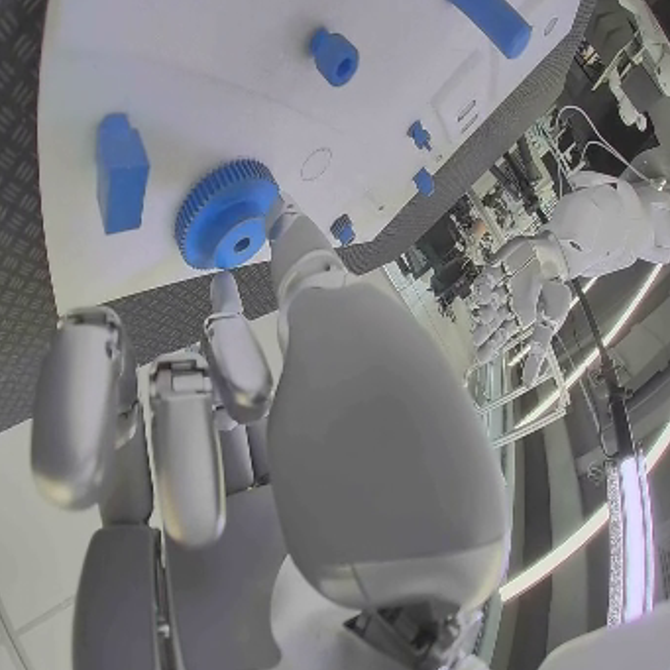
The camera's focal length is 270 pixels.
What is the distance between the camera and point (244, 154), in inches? 4.3 in.
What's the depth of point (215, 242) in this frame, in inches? 4.5 in.
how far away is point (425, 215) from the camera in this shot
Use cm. 52.3 cm.
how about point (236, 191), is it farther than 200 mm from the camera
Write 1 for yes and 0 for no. 0
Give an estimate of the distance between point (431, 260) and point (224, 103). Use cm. 195.6 cm.
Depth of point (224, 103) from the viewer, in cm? 8.0 cm.
